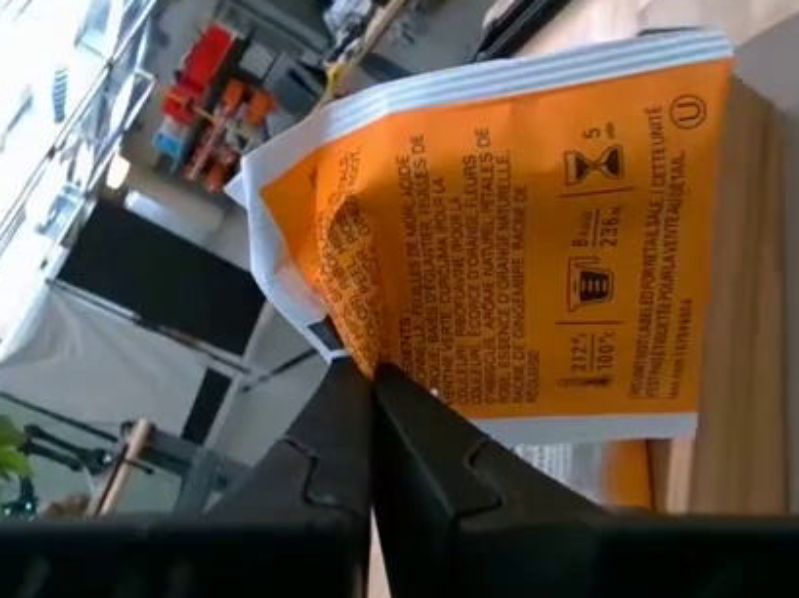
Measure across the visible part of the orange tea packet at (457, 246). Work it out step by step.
Actual size ≈ 6.9 cm
Endpoints: (251, 259), (714, 231)
Apparent size = √((714 − 251)² + (259 − 231)²) = 464 px
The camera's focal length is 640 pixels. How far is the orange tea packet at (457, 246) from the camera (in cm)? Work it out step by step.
Depth = focal length × actual size / apparent size = 640 × 6.9 / 464 = 9.5 cm
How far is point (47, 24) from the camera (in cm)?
436.1
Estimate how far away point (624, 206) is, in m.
0.092
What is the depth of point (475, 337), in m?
0.102
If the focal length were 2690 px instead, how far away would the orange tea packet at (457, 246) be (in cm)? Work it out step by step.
Depth = focal length × actual size / apparent size = 2690 × 6.9 / 464 = 40.0 cm
